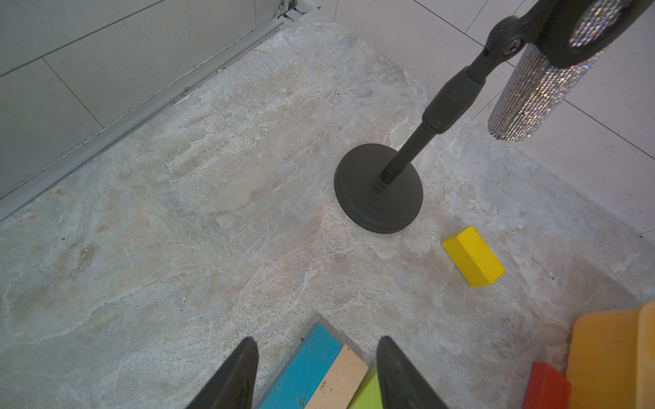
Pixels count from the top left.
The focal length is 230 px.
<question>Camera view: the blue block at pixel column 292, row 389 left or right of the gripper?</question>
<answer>left</answer>
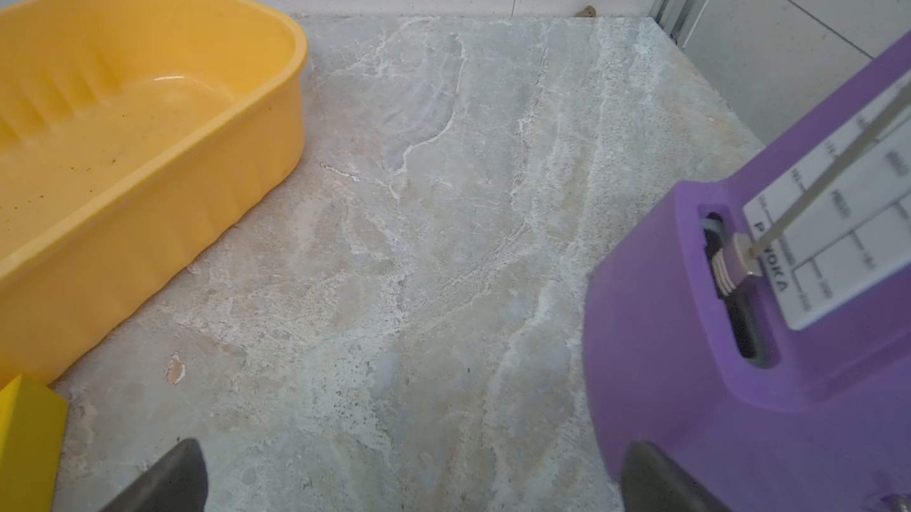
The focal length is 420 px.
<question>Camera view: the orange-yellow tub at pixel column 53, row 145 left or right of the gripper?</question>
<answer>left</answer>
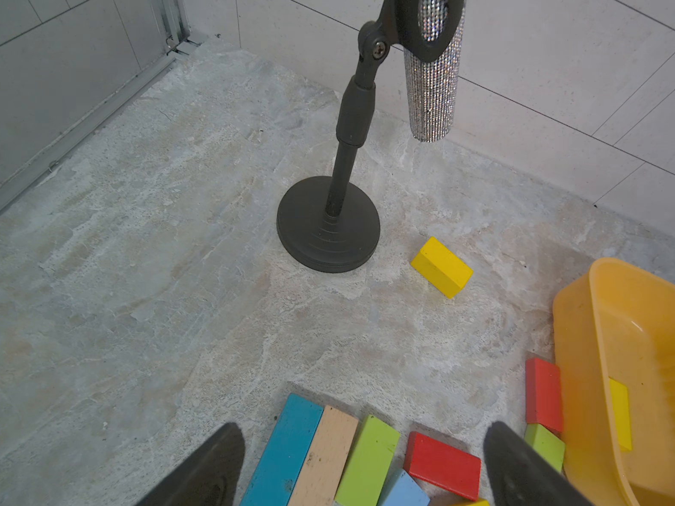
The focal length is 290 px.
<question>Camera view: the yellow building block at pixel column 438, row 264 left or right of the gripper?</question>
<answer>right</answer>
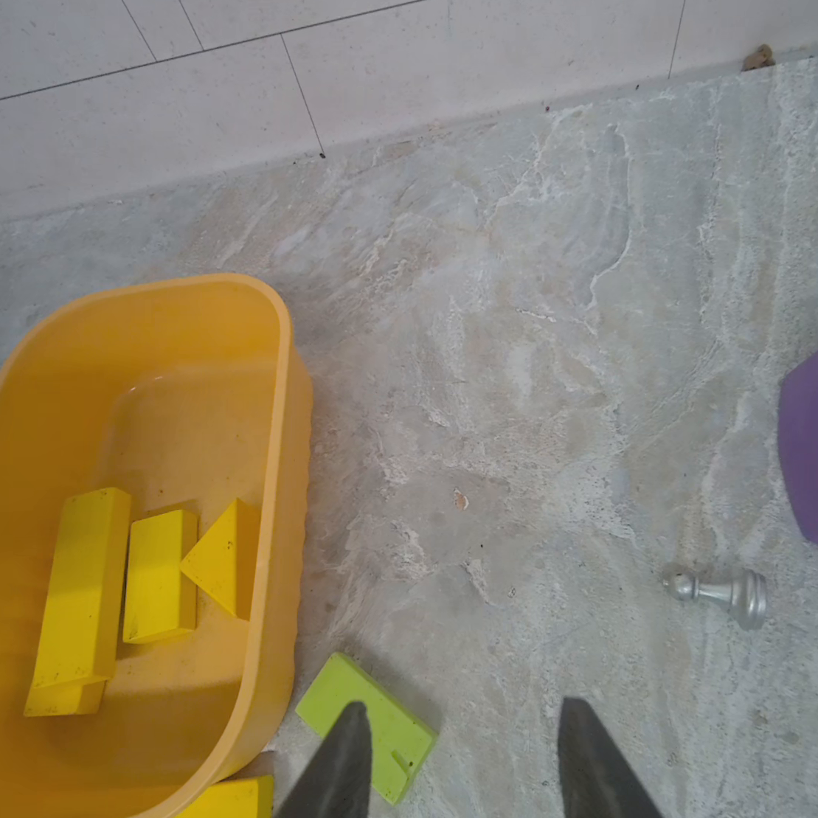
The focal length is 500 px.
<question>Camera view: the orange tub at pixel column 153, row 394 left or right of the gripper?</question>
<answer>left</answer>
